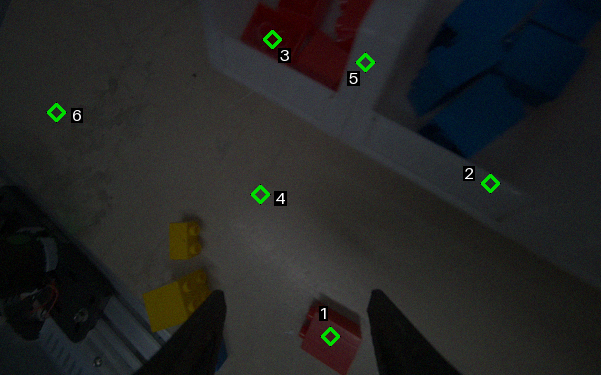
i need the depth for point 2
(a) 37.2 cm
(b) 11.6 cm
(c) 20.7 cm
b

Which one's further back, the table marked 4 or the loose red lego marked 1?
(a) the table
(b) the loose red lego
a

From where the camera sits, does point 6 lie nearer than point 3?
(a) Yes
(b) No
b

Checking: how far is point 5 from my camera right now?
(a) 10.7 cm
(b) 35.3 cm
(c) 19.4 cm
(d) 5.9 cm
a

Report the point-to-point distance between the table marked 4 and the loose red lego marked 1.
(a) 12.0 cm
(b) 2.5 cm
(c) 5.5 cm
a

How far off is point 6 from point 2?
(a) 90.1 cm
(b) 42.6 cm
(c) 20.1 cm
b

